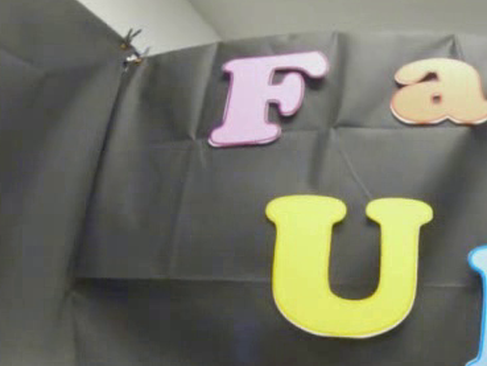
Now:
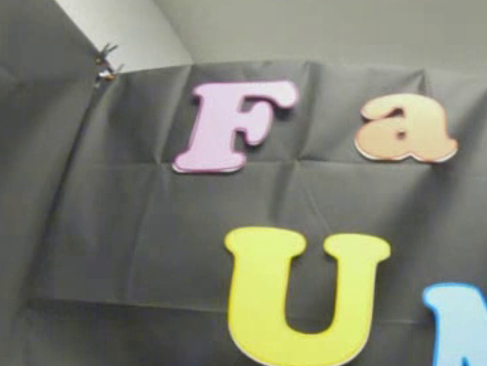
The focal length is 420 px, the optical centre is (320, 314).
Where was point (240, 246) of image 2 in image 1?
[281, 215]
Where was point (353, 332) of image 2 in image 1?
[398, 297]
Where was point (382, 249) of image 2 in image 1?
[424, 212]
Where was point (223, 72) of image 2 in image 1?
[251, 47]
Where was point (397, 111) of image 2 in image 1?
[431, 75]
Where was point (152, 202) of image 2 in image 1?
[190, 178]
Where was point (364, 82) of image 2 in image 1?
[395, 48]
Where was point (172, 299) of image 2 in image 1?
[216, 271]
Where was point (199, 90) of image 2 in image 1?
[229, 66]
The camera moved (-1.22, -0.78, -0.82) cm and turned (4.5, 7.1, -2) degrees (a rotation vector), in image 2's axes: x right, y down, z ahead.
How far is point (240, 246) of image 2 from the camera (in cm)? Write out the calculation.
Same point in image 1: (281, 215)
Lens distortion: too large to triangulate
Estimated depth ≈ 92.8 cm
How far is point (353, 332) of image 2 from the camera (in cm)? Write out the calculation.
Same point in image 1: (398, 297)
Lens distortion: small
Without the rotation = (398, 297) rotated by (-4.5, -7.1, 2) degrees = (345, 332)
Shift in x = 345 - 353 = -8 px, too small to triangulate
Estimated depth ≈ 89.1 cm
